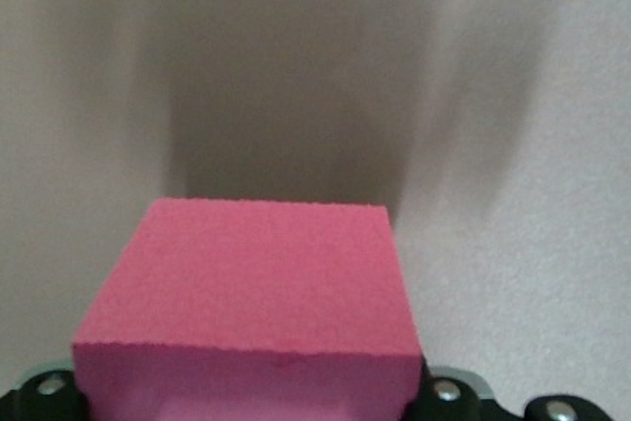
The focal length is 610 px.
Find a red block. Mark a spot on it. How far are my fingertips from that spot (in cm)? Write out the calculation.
Where the fingertips would meet: at (265, 350), depth ~ 16.4 cm
Red block: at (248, 349), depth ~ 10.2 cm
Forward = object depth - fingertip depth = 10.2 - 16.4 = -6.2 cm
Right of the fingertips ~ 0.1 cm
Down from the fingertips ~ -2.4 cm
Distance = sqrt(forward**2 + right**2 + down**2) = sqrt((-6.2)**2 + 0.1**2 + (-2.4)**2) = 6.6 cm
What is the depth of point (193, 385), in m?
0.10
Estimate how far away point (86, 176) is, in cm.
19.8
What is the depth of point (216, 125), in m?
0.18
